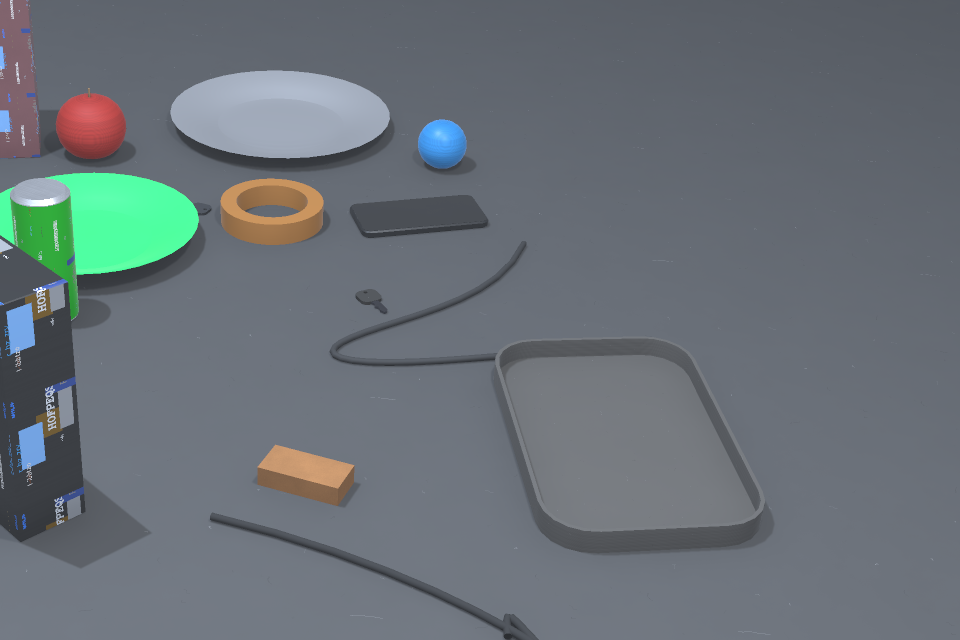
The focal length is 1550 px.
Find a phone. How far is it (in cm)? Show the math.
Pixel: (418, 216)
Opposite edges: (355, 221), (481, 211)
Size in the image = sqrt((481 - 355)^2 + (221 - 211)^2) = 126 px
True size: about 14.2 cm
Distance = focal length * true size / size in the image = 1550 * 14.2 / 126 = 174.7 cm
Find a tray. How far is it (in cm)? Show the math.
Pixel: (624, 446)
Opposite edges: (513, 448), (734, 437)
Size in the image = sqrt((734 - 513)^2 + (448 - 437)^2) = 221 px
True size: about 19.6 cm
Distance = focal length * true size / size in the image = 1550 * 19.6 / 221 = 137.5 cm
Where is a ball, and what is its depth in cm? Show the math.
Pixel: (442, 144)
Opposite edges: (418, 144), (466, 144)
Size in the image = 466 - 418 = 48 px
True size: about 5.5 cm
Distance = focal length * true size / size in the image = 1550 * 5.5 / 48 = 177.6 cm
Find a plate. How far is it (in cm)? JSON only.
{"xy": [119, 220], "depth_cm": 164.1}
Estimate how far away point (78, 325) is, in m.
1.465
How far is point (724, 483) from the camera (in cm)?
131.5
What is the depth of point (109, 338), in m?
1.449
